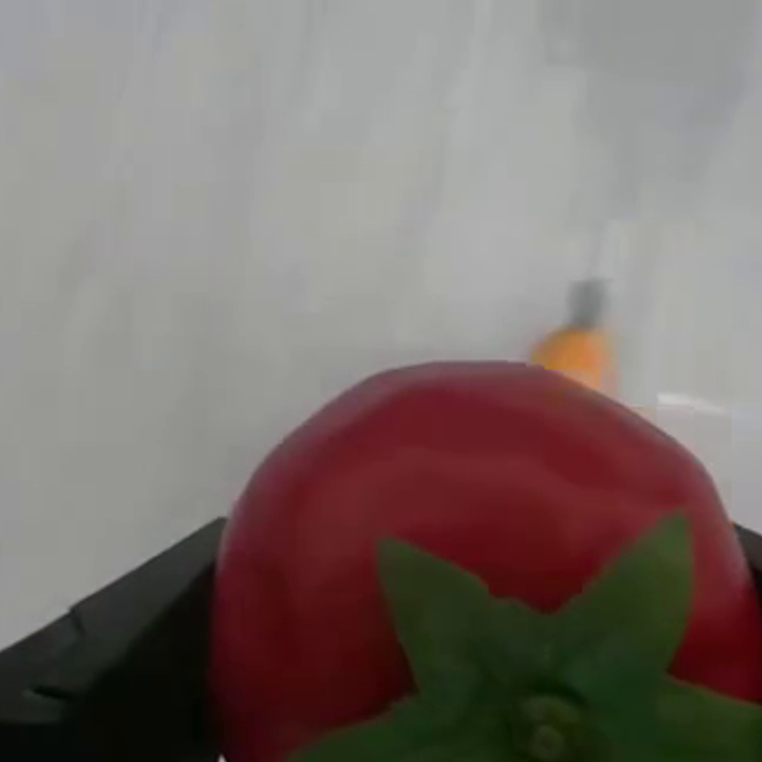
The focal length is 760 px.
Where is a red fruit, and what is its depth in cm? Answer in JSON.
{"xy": [475, 461], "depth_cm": 7.5}
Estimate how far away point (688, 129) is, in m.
0.18
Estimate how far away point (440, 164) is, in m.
0.18
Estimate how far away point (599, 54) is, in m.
0.18
